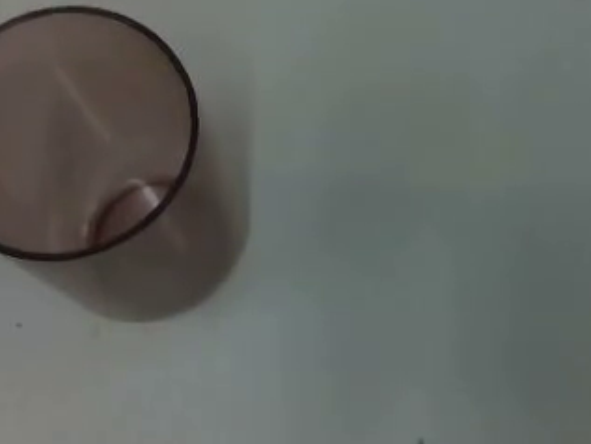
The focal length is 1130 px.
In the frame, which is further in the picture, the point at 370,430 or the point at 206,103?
the point at 206,103

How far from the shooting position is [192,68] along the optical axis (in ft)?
1.341

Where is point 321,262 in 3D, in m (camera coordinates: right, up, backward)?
(0.009, -0.013, -0.379)

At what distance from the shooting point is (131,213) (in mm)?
395

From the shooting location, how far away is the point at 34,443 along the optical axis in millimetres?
371

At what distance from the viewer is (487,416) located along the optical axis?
0.355 meters

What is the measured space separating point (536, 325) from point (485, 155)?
62 millimetres

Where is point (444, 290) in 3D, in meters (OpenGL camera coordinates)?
(0.049, -0.022, -0.370)

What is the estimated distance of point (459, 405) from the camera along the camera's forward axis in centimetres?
35.7

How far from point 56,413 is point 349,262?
0.346 feet

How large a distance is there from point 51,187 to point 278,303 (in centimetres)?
8.0

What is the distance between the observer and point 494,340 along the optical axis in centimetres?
36.3

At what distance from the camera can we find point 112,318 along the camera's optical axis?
0.378 m

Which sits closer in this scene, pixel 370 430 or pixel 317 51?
pixel 370 430

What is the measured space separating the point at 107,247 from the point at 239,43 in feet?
0.482

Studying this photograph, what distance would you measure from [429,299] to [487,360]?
1.10 inches

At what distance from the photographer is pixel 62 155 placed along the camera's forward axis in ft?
1.195

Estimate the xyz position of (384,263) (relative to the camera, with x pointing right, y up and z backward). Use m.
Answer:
(0.030, -0.014, -0.376)

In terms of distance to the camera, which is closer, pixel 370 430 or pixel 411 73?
pixel 370 430

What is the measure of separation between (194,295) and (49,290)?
0.053 m

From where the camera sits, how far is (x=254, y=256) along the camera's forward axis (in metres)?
0.382
